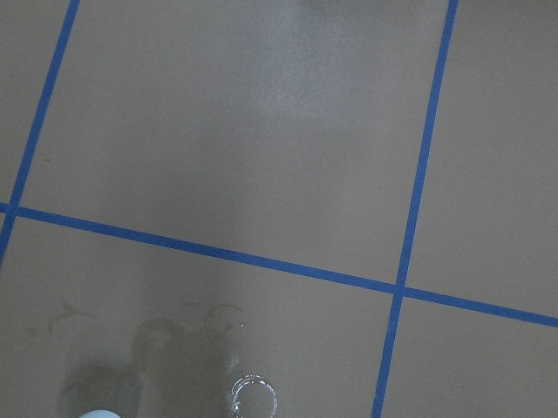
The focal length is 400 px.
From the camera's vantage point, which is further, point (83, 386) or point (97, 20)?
point (97, 20)

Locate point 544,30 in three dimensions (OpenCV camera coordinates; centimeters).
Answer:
(30.1, -20.1, 45.3)

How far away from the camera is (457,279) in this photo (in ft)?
1.391

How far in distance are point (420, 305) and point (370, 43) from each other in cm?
28.7

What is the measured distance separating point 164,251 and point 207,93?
17.1 centimetres

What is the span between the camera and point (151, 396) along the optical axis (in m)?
0.395

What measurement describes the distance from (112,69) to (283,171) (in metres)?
0.209

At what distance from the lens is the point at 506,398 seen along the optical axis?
16.41 inches

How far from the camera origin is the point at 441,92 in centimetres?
44.0

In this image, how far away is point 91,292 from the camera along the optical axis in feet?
1.313

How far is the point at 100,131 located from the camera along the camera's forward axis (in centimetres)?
41.5

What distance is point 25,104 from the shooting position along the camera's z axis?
0.413 m

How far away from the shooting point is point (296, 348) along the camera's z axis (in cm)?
40.8

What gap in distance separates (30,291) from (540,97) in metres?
0.579

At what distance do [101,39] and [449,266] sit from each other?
1.438 feet

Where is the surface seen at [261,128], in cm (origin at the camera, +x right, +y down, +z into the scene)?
(-1.8, -8.4, 42.5)

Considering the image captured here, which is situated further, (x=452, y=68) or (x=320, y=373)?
(x=452, y=68)

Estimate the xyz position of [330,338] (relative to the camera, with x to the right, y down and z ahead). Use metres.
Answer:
(0.053, 0.134, 0.411)

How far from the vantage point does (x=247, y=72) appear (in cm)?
42.9

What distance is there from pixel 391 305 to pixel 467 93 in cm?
24.6
